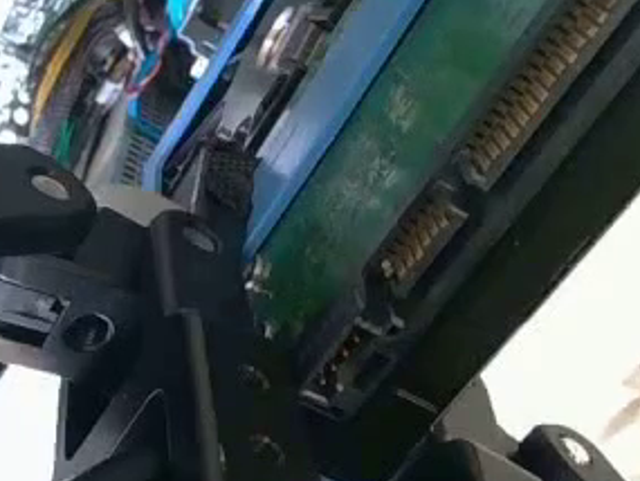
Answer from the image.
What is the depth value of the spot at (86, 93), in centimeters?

42.1 centimeters

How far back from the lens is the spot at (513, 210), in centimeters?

9.8 centimeters

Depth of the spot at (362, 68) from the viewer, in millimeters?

123 millimeters

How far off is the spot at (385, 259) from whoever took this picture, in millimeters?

107 millimeters

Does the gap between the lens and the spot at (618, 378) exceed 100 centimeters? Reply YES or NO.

NO

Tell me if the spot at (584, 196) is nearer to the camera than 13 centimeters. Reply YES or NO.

YES

